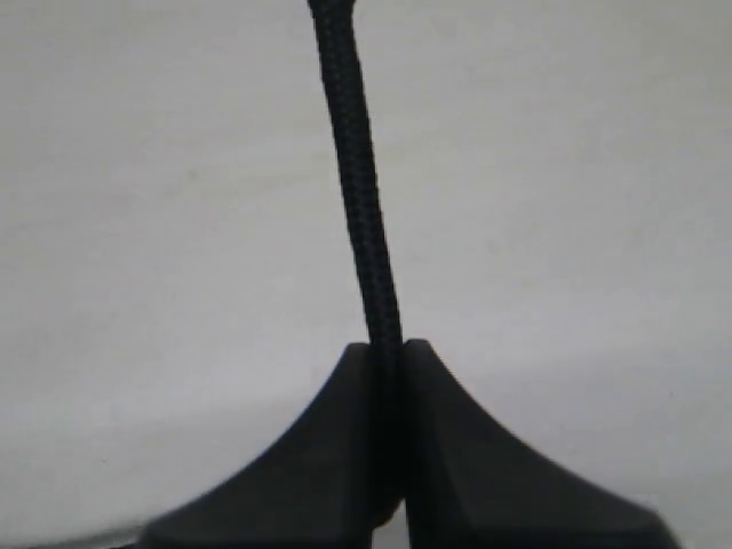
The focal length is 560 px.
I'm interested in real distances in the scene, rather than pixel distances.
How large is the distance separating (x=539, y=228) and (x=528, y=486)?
0.749 ft

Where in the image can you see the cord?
(360,230)

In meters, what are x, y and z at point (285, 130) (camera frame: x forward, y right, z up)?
(0.296, -0.042, 0.063)

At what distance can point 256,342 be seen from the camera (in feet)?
0.860

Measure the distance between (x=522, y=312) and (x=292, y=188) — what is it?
0.128 metres

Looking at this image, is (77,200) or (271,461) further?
(77,200)

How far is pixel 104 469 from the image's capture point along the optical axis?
247 mm

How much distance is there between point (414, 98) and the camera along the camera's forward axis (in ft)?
0.989

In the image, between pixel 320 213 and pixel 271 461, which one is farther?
pixel 320 213

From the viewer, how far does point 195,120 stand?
0.979ft

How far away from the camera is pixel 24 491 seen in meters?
0.245

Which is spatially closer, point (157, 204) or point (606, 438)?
point (606, 438)

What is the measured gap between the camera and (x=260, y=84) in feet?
1.002

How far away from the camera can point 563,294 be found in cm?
26.7

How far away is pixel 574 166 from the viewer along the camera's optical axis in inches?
11.34

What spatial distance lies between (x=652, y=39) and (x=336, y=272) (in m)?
0.217

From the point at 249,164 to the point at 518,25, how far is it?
168 millimetres

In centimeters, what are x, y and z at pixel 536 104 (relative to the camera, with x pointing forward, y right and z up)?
(30.0, 9.1, 7.7)
